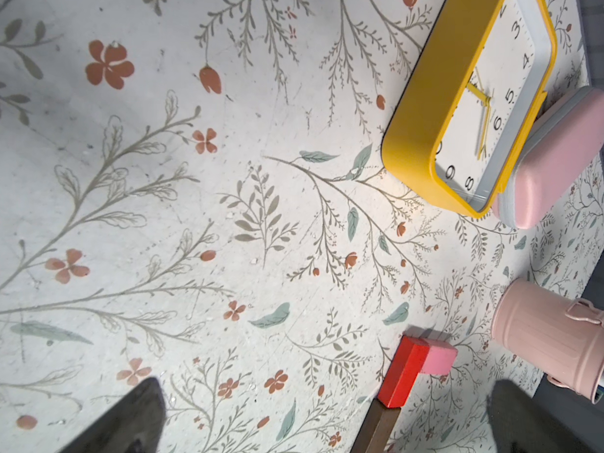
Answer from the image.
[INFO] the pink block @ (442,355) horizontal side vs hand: Right
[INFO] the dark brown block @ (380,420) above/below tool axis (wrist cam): 20.1 cm down
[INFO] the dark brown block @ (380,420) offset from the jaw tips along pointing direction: 12.0 cm
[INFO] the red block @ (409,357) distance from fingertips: 22.3 cm
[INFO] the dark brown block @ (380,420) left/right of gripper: Right
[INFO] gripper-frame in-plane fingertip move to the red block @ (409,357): 7.2 cm right, 15.4 cm down
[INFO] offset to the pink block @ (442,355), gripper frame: 11.3 cm right, 18.0 cm down, 16.8 cm forward
